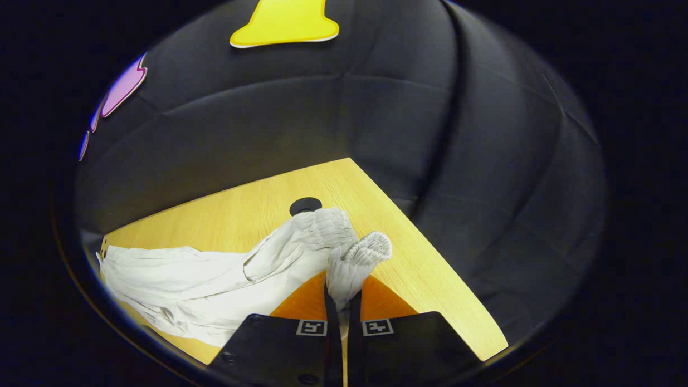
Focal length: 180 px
Prompt: Checking: how far is the spot at <242, 163> from my camera right now? No need to be exact.
Response: 303 millimetres.

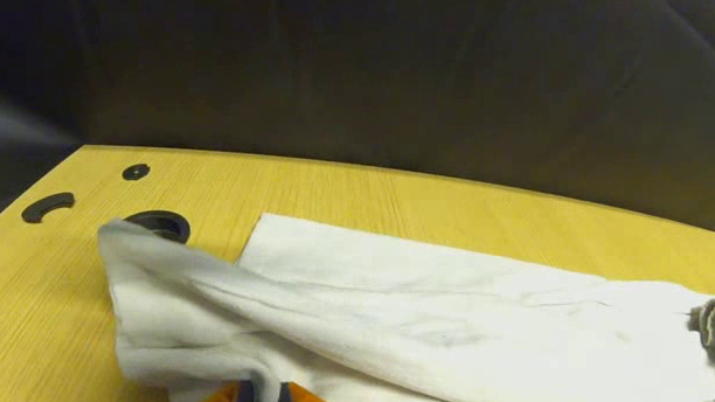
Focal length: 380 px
Prompt: Checking: how far is the spot at <195, 347> from my camera right now? No need to be exact.
Response: 132 millimetres.

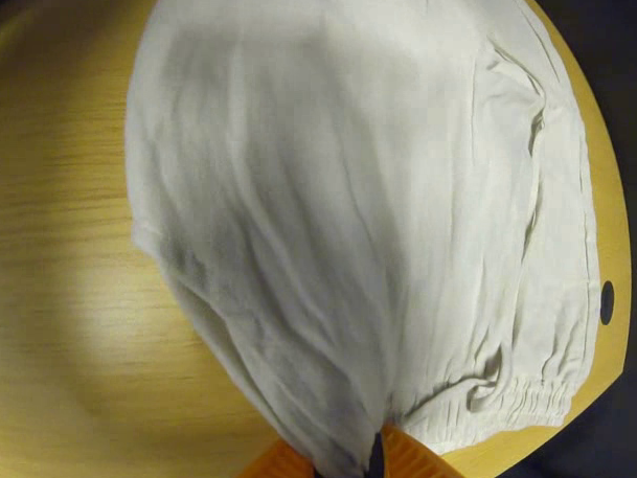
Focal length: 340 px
Prompt: Checking: how far is the trousers @ <355, 204> from my camera right now? No need to be exact.
Response: 134 millimetres.

